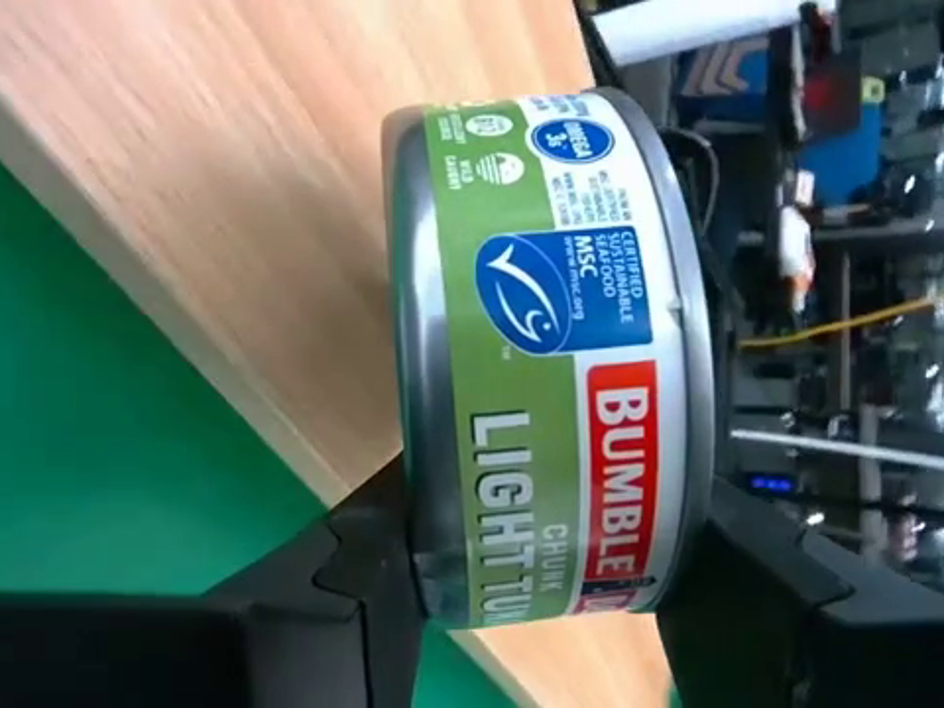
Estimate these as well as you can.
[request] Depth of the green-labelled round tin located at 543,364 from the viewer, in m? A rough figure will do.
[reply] 0.07 meters
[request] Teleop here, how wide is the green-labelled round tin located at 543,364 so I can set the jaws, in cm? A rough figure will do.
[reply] 4 centimeters
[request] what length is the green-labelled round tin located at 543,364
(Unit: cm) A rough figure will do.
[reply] 7 centimeters
